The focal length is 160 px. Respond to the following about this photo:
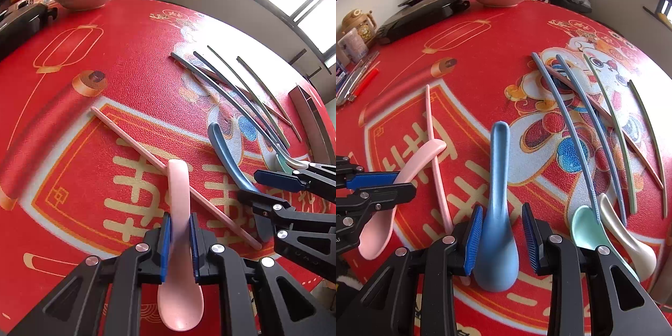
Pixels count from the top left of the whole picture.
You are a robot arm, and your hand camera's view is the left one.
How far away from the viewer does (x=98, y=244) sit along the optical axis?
0.108m

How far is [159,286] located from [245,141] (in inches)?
7.21

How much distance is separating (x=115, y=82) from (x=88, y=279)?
180mm

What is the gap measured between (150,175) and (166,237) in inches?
2.43

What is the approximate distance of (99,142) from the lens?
135mm

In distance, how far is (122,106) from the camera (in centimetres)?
15.4

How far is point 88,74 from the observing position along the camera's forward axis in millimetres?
155

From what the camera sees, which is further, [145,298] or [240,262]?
[145,298]

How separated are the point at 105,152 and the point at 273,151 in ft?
0.714

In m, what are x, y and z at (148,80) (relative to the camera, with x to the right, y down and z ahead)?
(-0.024, -0.104, 0.176)

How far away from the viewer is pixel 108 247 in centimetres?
11.0

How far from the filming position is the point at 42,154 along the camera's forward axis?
0.377ft

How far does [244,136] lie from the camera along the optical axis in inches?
7.52

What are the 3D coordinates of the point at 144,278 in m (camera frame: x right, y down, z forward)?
(-0.012, 0.051, 0.064)

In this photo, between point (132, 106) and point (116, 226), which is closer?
point (116, 226)

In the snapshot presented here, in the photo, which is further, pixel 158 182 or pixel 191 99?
pixel 191 99

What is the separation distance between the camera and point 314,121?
244 mm
